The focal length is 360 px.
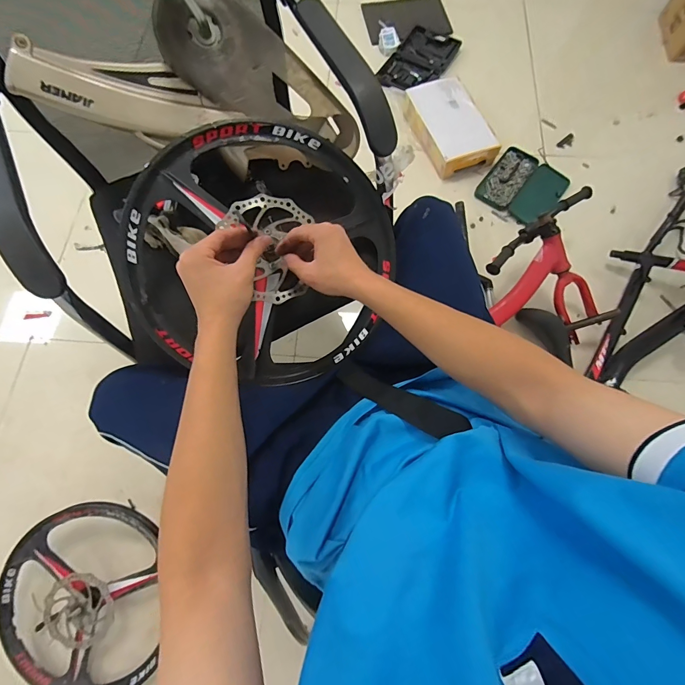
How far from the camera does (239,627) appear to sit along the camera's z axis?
0.26 m

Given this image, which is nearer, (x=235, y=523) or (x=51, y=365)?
(x=235, y=523)

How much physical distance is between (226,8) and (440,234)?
0.47 metres

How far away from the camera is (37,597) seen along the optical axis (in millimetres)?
854

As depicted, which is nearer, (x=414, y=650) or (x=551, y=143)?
(x=414, y=650)

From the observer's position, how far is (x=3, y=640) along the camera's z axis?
804 millimetres

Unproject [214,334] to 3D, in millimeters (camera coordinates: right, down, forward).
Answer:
(-133, -9, 376)

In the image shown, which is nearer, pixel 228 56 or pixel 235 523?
pixel 235 523

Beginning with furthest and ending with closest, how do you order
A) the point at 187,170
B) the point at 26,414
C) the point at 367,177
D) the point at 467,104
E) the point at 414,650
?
the point at 467,104, the point at 26,414, the point at 367,177, the point at 187,170, the point at 414,650

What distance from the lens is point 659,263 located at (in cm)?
105.3

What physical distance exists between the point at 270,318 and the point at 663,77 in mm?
1723

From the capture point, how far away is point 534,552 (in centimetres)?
24.6

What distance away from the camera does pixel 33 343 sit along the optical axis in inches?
43.80

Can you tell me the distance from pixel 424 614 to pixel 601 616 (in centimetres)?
10.1

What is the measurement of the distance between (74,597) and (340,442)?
0.80 m

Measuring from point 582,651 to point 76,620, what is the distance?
1.02 m

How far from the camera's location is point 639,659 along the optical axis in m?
0.17

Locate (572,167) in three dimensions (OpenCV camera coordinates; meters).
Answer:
(0.817, -0.623, 1.291)

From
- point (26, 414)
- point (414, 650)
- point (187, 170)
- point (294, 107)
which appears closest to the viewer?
point (414, 650)

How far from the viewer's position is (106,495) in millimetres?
943

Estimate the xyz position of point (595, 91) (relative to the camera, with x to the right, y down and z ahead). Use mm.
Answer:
(896, -891, 1285)

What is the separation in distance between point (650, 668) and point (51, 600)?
1.08 m

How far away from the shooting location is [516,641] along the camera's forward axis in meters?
0.20
